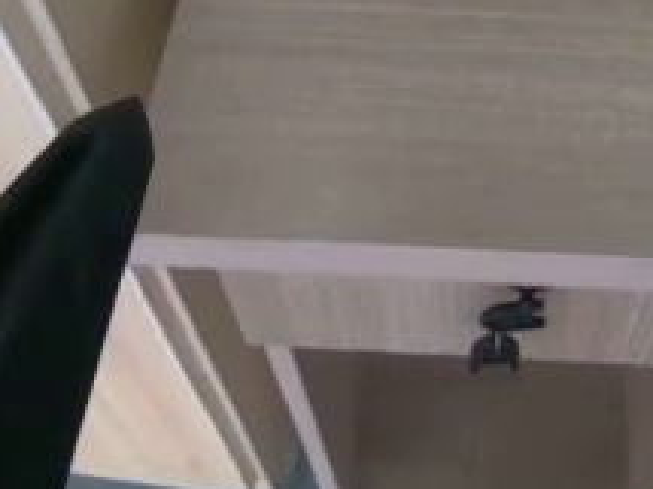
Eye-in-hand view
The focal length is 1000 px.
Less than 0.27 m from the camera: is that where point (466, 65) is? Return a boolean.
False
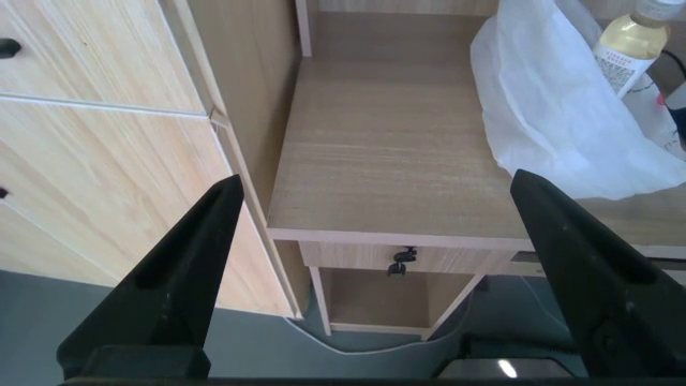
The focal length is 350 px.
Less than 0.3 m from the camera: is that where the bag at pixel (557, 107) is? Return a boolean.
False
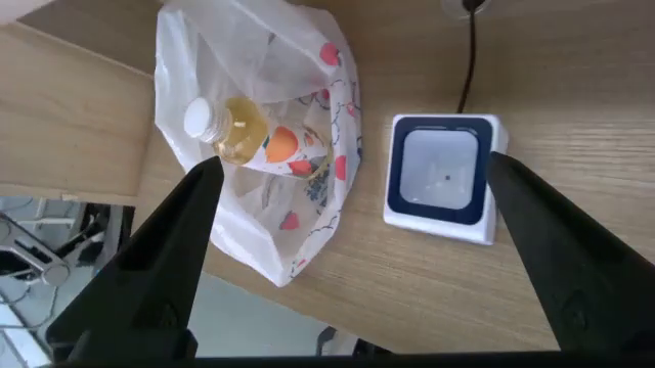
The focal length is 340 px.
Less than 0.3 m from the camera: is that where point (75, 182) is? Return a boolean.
False
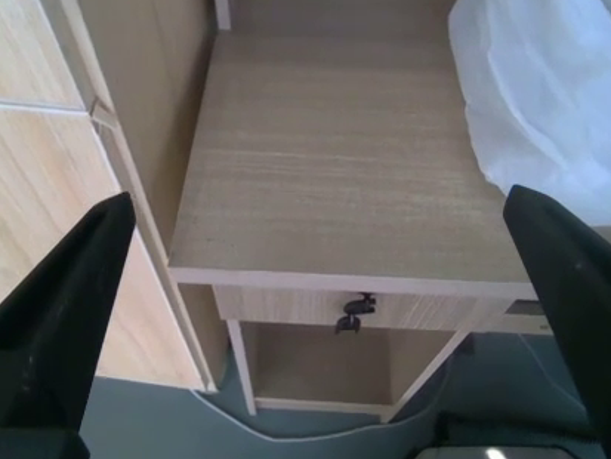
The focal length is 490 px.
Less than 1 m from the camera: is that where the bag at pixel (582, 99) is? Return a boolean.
True
